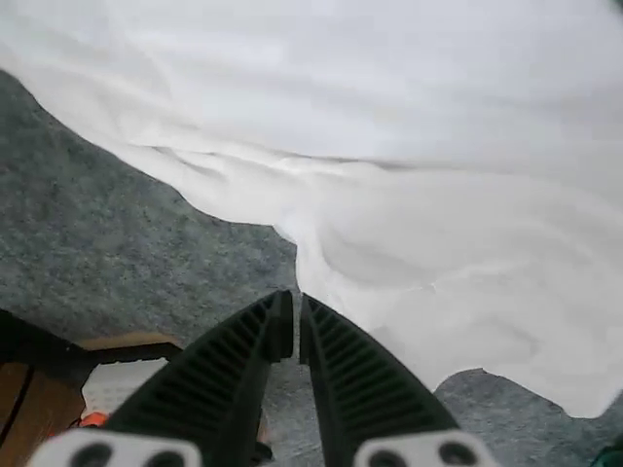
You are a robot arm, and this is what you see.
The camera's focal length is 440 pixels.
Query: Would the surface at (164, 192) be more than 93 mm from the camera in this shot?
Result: Yes
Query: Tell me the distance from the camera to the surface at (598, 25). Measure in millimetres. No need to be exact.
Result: That's 119 mm.
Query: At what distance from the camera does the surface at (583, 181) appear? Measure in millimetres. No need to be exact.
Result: 147 mm from the camera.
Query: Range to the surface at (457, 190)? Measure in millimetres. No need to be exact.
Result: Maybe 150 mm.
